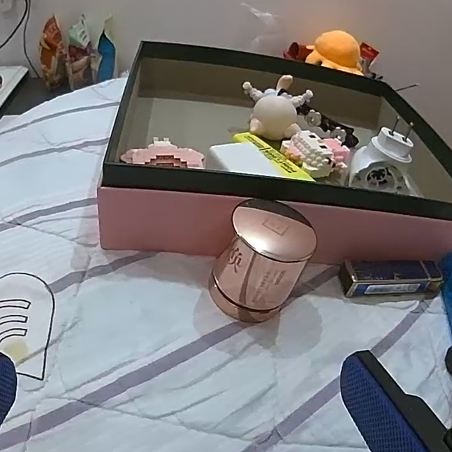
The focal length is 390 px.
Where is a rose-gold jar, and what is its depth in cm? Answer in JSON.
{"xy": [257, 268], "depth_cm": 18.4}
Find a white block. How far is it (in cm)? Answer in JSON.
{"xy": [238, 156], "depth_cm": 27.7}
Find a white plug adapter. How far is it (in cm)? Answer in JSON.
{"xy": [385, 159], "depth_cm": 26.9}
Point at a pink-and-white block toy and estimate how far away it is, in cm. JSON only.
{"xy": [315, 150], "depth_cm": 29.1}
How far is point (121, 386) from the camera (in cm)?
17.3
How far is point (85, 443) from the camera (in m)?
0.150
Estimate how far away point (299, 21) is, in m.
1.085
